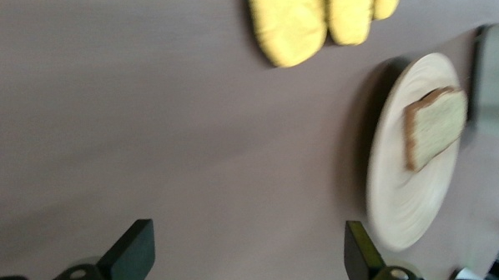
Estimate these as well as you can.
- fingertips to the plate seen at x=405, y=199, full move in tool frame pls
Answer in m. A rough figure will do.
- 0.23 meters right, 0.10 meters down, 0.36 meters forward.
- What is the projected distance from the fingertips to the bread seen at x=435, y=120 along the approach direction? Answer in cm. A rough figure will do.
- 35 centimeters.
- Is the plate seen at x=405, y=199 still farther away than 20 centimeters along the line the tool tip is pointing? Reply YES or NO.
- YES.
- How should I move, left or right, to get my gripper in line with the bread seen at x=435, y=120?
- Right.
